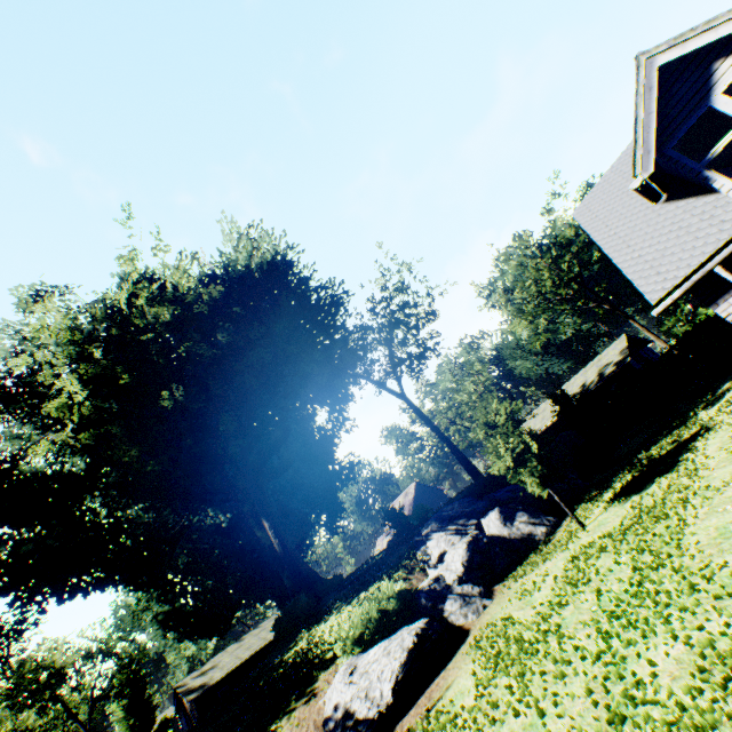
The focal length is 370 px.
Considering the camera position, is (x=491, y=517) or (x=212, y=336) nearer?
(x=491, y=517)

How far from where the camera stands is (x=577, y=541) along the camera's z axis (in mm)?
11117

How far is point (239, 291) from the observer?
93.0 feet

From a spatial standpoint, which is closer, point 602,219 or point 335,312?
point 602,219

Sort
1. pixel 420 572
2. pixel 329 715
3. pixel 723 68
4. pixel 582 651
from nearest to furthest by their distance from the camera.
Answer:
pixel 582 651 → pixel 723 68 → pixel 329 715 → pixel 420 572

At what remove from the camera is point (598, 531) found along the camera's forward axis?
10.6 m

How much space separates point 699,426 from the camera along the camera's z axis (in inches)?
510

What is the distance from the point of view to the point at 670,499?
8.91m

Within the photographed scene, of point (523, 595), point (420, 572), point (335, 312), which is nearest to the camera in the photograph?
point (523, 595)

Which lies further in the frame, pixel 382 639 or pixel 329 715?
pixel 382 639

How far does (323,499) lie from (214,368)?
82.0ft

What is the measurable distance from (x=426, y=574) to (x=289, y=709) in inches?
245

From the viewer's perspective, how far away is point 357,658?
35.0 ft

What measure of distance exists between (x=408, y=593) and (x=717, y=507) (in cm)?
894

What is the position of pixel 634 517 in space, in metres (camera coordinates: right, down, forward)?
(7.00, 3.96, 9.55)

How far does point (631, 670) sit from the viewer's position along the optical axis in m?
4.75

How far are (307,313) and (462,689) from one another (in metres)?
21.9

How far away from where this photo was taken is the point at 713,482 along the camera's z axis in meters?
8.20

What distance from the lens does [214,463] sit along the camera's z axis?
23.5 metres

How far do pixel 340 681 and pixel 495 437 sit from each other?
8769mm

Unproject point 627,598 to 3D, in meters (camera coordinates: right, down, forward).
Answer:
(4.59, 4.09, 6.43)

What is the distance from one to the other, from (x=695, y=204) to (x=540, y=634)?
9.51m

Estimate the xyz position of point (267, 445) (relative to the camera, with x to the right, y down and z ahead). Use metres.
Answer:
(-7.62, 6.13, 28.20)
